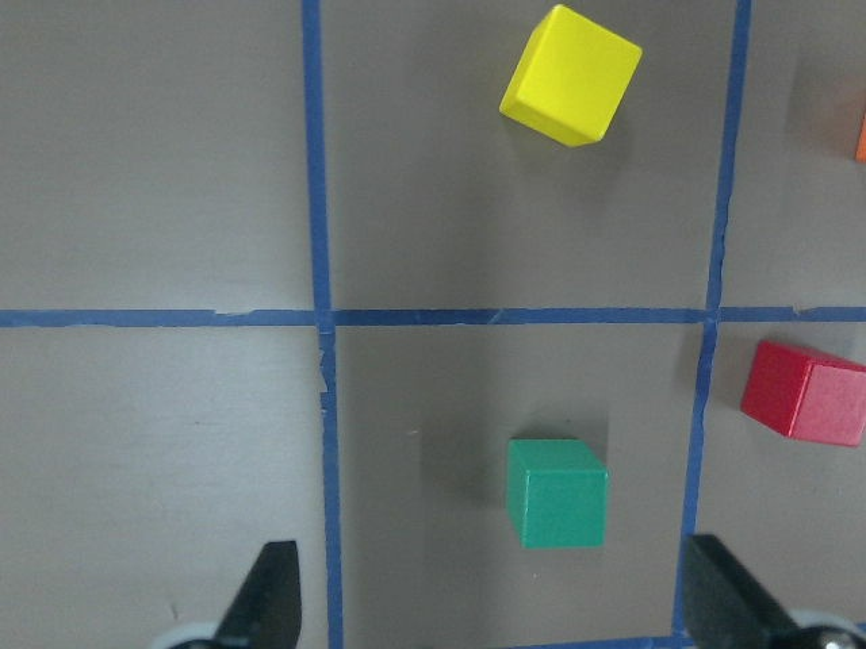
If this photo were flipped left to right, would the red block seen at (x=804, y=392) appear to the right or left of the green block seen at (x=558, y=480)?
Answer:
left
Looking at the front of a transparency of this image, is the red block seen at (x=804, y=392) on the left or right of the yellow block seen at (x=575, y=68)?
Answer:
right
